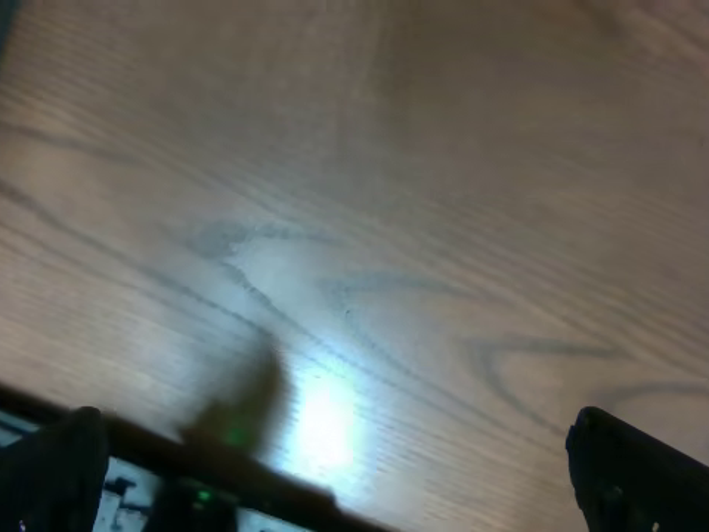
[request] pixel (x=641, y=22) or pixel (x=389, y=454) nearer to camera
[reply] Pixel (x=641, y=22)
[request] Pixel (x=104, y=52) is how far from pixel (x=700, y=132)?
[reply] 390 millimetres
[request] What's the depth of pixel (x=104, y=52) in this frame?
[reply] 304 millimetres
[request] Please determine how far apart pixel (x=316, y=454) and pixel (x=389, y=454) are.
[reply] 55 millimetres
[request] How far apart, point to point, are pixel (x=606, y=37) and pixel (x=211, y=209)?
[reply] 276 millimetres
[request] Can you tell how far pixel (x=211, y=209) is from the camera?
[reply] 326 millimetres
